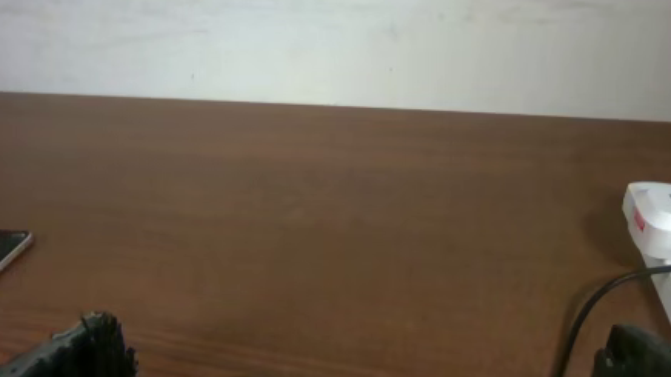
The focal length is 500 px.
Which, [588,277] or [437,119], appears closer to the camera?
[588,277]

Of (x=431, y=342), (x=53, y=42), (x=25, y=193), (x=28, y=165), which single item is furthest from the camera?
(x=53, y=42)

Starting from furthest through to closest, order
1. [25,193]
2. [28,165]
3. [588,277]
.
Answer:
[28,165] > [25,193] > [588,277]

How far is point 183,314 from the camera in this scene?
0.35 m

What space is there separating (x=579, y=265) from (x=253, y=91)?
0.45 metres

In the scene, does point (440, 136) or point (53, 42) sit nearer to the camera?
point (440, 136)

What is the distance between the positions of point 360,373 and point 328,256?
0.360 ft

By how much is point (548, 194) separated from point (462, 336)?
19.1 cm

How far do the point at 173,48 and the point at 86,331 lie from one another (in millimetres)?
625

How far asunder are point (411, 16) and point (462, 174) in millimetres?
205

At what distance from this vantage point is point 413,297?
1.137 ft

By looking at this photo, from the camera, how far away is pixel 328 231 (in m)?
0.42

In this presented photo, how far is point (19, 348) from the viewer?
333 mm

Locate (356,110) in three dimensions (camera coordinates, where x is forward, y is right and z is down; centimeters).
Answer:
(63.0, 2.8, -10.0)

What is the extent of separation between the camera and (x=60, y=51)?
2.278ft

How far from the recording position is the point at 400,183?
47.2 centimetres

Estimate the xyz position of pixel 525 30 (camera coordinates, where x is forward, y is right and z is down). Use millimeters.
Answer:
(539, 214, -178)

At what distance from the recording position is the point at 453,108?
60.9 centimetres

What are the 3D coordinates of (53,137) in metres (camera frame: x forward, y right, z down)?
(0.606, -0.331, -0.061)

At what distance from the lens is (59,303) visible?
364 millimetres

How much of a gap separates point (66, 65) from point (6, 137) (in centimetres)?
14.4

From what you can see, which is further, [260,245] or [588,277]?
[260,245]

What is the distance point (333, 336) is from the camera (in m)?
0.32
